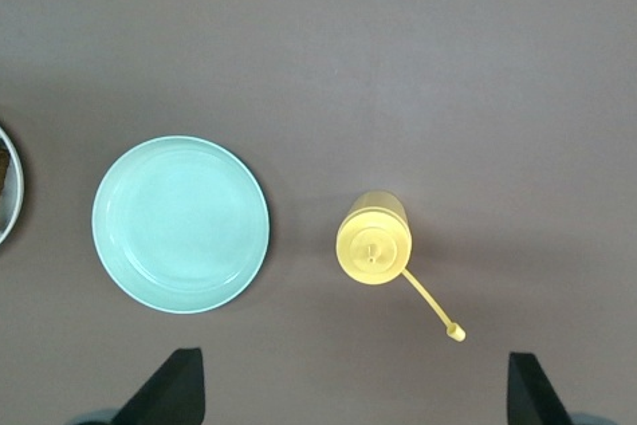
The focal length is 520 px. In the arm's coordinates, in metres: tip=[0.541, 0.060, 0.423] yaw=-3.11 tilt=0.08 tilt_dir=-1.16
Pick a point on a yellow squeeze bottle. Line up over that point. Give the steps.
Yellow squeeze bottle: pixel (374, 237)
Where the gripper would land: (388, 236)
Gap right in the image ≈ -0.011 m
Gap up in the image ≈ -0.001 m
Image right, in the arm's axes = (cos(yaw), sin(yaw)) = (cos(-3.11), sin(-3.11)) = (-1.000, -0.032)
Image up, in the arm's axes = (-sin(yaw), cos(yaw)) = (0.032, -1.000)
Move = gap right * image right + gap up * image up = -0.011 * (-1.000, -0.032) + (-0.001) * (0.032, -1.000) = (0.011, 0.001) m
Goal = tip + move = (0.541, 0.060) + (0.011, 0.001) = (0.552, 0.061) m
Distance to move = sqrt(0.011^2 + 0.001^2) = 0.011 m
Already lined up (within 0.02 m)? 0.011 < 0.02, so yes
